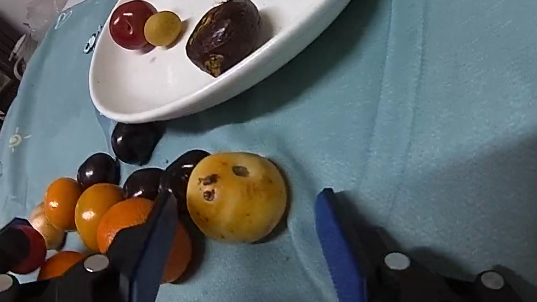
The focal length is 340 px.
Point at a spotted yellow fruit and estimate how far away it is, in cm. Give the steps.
Location: (235, 195)
Endpoints: (186, 197), (288, 197)
Apparent span = 288 - 186 = 102 px
Physical span ~ 3.9 cm
Depth = focal length * physical span / apparent span = 340 * 3.9 / 102 = 13.0 cm
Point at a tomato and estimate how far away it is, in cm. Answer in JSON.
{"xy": [27, 248], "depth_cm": 14.5}
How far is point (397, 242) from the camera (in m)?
0.097
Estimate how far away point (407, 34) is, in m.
0.128
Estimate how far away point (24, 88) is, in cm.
49.2
